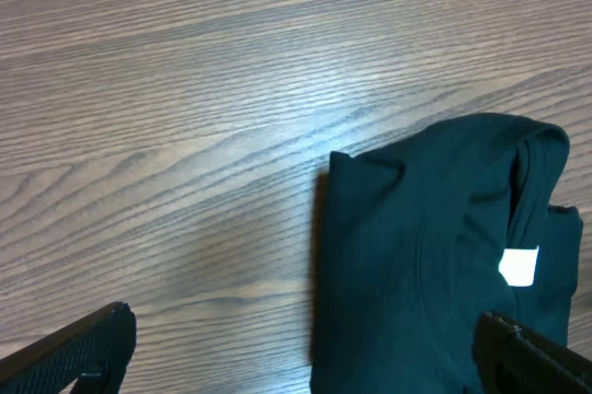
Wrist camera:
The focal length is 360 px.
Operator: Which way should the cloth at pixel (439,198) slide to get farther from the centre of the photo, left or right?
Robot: right
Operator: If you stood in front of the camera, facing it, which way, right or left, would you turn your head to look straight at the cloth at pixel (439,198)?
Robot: left
